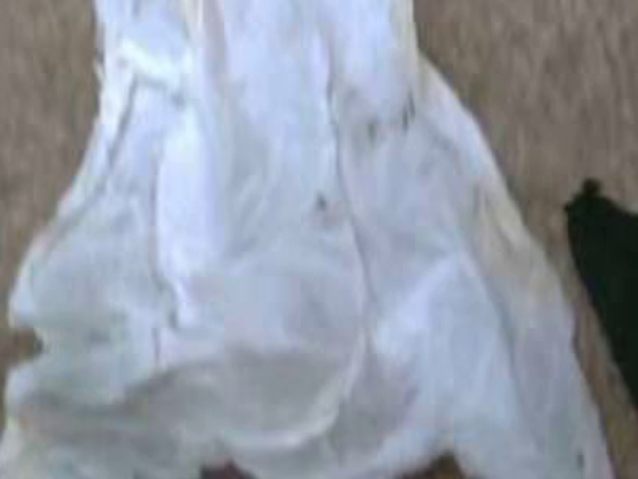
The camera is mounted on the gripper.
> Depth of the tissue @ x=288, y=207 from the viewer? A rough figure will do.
13 centimetres.
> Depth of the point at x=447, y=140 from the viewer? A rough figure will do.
14 centimetres.
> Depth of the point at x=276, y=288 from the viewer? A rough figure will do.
13 centimetres.
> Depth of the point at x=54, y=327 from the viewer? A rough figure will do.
13 centimetres.
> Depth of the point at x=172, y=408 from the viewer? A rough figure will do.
13 centimetres.
